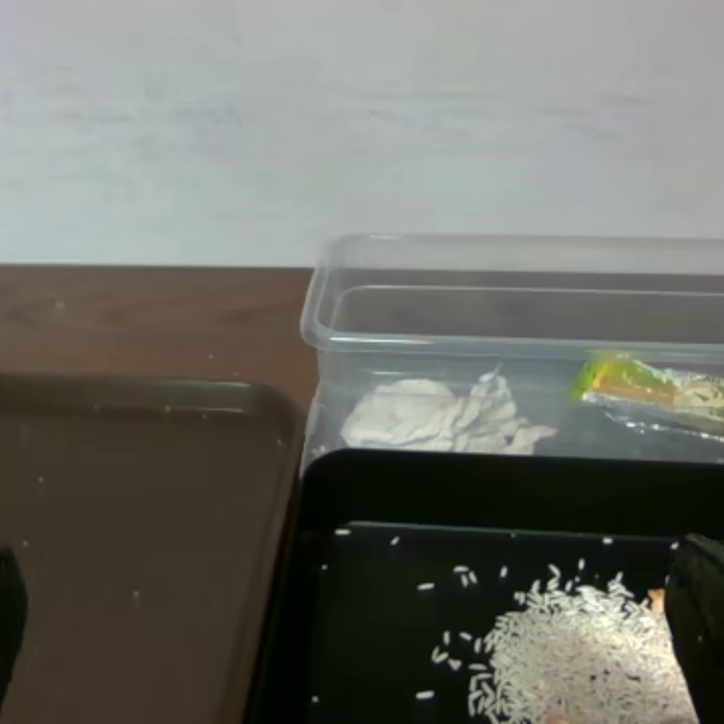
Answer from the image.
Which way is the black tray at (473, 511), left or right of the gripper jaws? right
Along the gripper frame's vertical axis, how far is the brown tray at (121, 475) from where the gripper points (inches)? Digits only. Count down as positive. 5.5
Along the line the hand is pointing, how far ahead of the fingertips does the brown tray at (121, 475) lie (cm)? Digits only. 23.3
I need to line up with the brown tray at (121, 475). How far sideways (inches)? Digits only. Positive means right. -4.7
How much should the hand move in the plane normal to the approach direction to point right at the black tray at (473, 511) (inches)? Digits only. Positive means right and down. 2.7, 5.2
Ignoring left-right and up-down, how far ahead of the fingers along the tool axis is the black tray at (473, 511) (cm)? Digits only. 19.2
